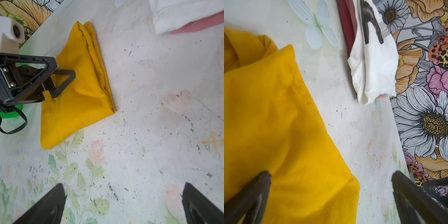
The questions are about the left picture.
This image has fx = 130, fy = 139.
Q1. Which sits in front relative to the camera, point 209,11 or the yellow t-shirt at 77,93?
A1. That's point 209,11.

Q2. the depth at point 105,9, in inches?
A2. Point 105,9 sits about 11.5in away.

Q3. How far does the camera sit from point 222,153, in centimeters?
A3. Looks like 13.7cm.

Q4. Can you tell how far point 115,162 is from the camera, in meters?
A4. Roughly 0.226m from the viewpoint.

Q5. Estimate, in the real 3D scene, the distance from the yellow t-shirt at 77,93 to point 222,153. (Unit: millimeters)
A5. My estimate is 268mm.

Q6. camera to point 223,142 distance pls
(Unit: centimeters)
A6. It's roughly 13.7cm from the lens.

